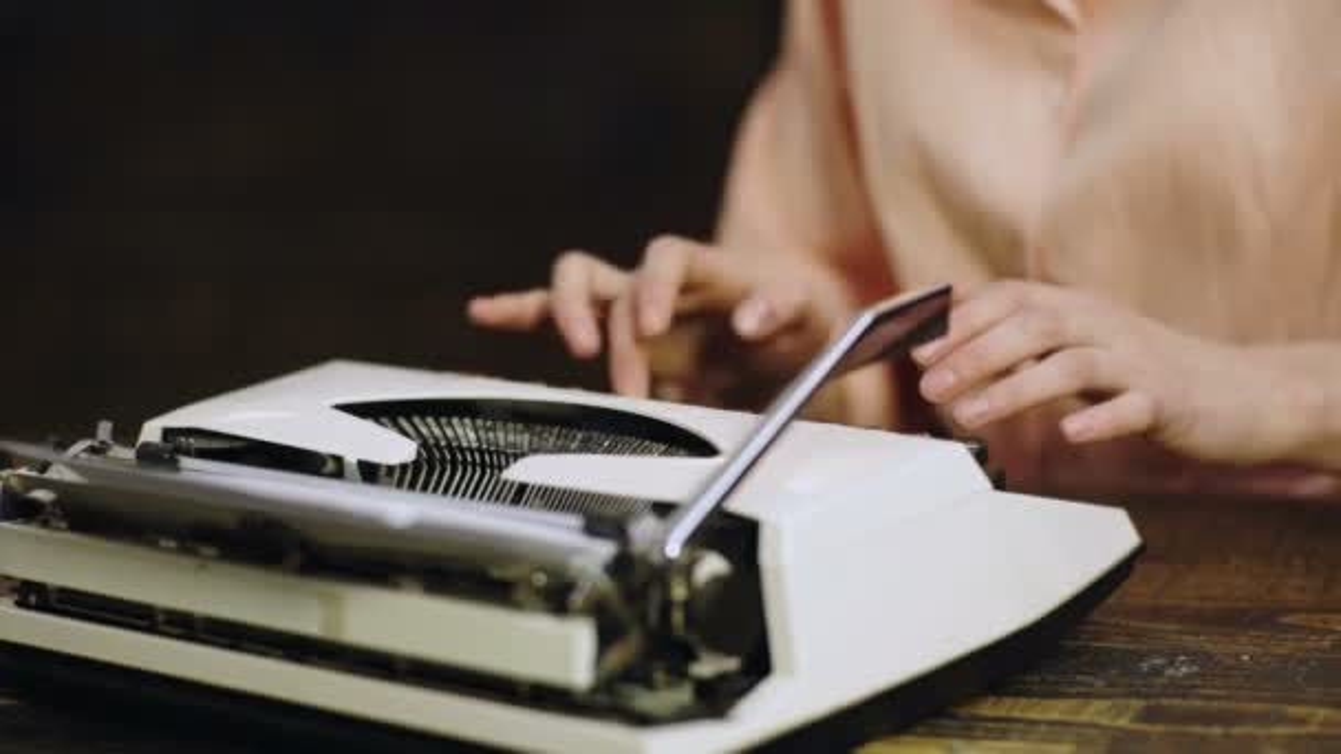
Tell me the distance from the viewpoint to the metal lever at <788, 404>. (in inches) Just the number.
26.6

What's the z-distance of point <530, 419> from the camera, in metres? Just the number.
0.760

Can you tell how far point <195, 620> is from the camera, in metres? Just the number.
0.678

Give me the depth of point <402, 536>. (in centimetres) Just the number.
63.4

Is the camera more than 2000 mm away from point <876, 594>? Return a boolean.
False

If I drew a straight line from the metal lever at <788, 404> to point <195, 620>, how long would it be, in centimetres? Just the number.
15.1

